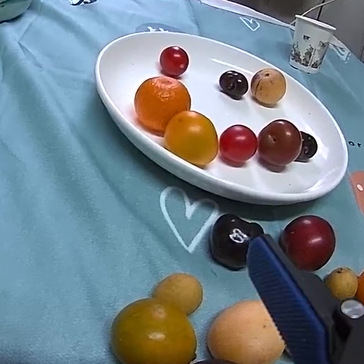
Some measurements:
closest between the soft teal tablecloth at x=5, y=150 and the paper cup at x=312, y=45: The soft teal tablecloth.
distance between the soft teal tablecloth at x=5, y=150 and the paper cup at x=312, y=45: 0.471 m.
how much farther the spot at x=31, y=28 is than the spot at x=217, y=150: 0.088 m.
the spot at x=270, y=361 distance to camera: 0.163 m.
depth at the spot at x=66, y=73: 0.307 m.
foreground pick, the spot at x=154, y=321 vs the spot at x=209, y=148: The spot at x=154, y=321.
